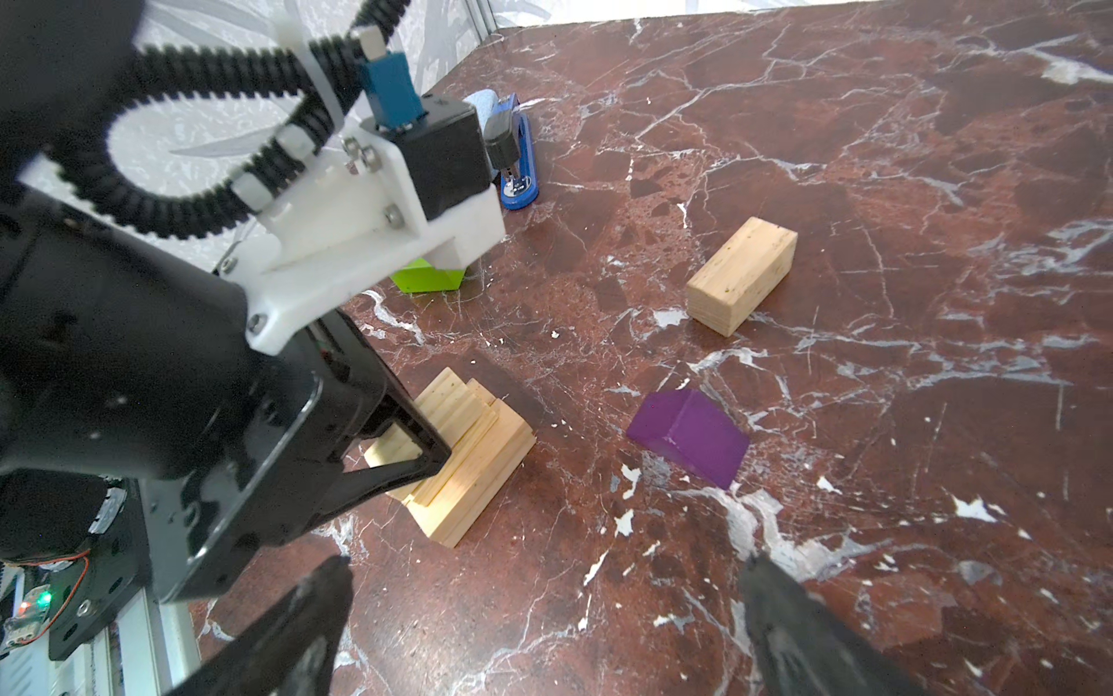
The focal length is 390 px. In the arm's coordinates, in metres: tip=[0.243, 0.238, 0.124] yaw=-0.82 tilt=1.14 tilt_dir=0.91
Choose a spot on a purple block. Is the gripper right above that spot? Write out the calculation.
Purple block: pixel (693, 436)
Going straight down, the gripper lands at: (621, 617)
Error right in the image ≈ 0.048 m
Error up in the image ≈ 0.066 m
Image right, in the arm's axes = (cos(yaw), sin(yaw)) = (cos(-0.82), sin(-0.82)) = (0.682, -0.731)
Image up, in the arm's axes = (-sin(yaw), cos(yaw)) = (0.731, 0.682)
Move = error right * image right + error up * image up = 0.048 * (0.682, -0.731) + 0.066 * (0.731, 0.682) = (0.081, 0.010) m
Target = tip + move = (0.243, 0.238) + (0.081, 0.010) = (0.324, 0.248) m
Length of the move = sqrt(0.081^2 + 0.010^2) = 0.082 m
Lined up (within 0.02 m)? 0.082 >= 0.02, so no
